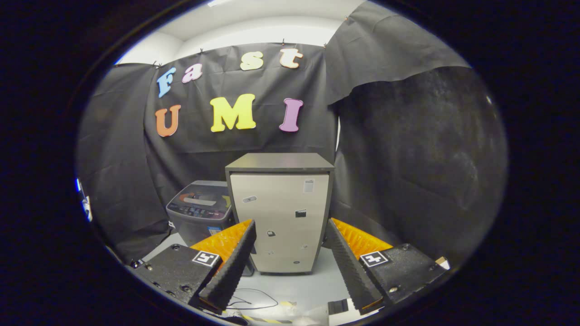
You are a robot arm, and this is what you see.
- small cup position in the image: small cup not found
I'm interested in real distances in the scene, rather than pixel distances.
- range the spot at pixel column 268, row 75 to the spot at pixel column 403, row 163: 113 cm
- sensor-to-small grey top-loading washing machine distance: 57 cm
